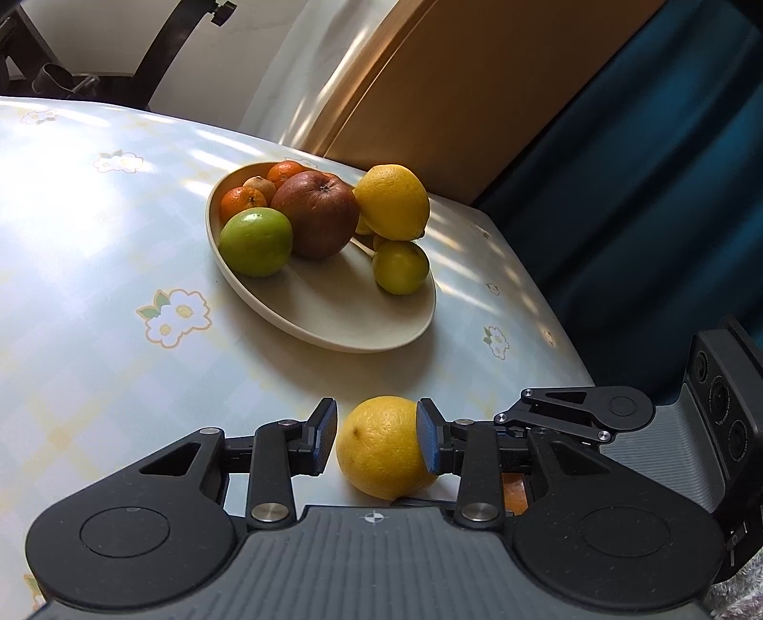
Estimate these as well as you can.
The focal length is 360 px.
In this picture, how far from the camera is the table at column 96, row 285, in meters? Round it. About 0.16 m.
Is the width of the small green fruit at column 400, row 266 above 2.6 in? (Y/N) N.
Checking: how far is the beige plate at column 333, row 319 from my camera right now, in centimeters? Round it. About 25 cm.
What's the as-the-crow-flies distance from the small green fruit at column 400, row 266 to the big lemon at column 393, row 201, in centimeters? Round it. About 5 cm.
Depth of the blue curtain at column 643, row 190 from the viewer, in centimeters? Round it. About 45 cm.
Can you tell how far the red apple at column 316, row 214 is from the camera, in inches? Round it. About 9 in.
